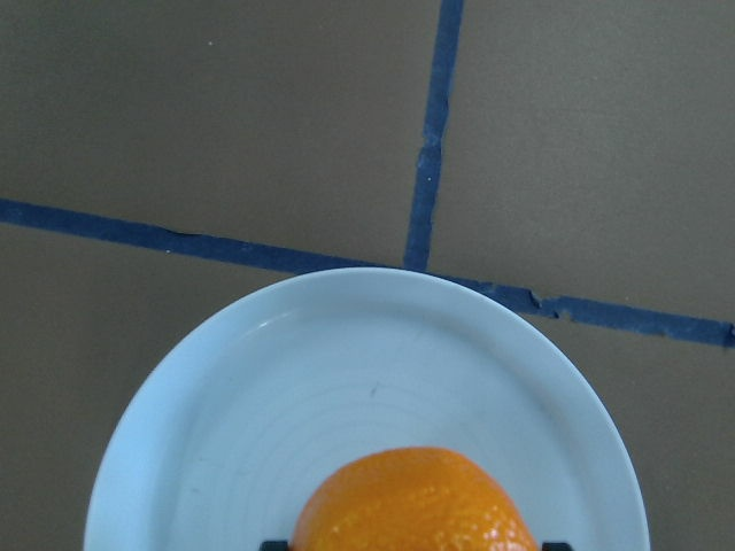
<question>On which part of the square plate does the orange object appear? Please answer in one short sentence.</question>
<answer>The plate is round rather than square, and the orange object appears over its lower part in the image.</answer>
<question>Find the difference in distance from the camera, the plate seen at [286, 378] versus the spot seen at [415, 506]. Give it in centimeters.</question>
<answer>7.4 cm.</answer>
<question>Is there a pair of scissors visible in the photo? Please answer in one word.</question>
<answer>No</answer>
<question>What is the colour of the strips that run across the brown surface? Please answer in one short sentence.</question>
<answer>The strips are dark blue.</answer>
